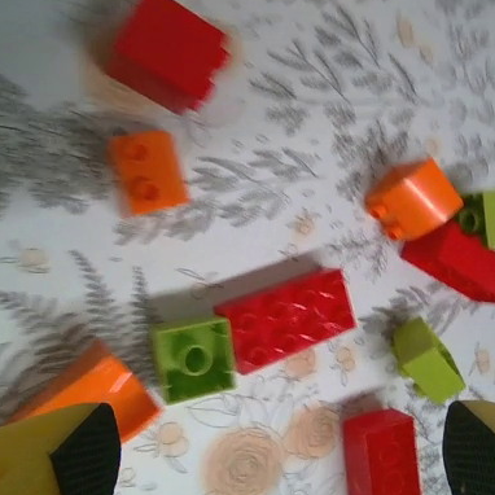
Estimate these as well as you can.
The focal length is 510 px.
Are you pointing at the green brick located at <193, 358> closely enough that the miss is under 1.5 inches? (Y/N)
N
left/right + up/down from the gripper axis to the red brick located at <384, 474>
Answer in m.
right: 0.054 meters, down: 0.144 meters
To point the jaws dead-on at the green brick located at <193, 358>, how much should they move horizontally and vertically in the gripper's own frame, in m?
left: 0.036 meters, down: 0.069 meters
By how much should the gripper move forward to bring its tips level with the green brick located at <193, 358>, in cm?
10.4 centimeters
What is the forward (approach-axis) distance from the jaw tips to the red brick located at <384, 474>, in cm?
10.6 centimeters
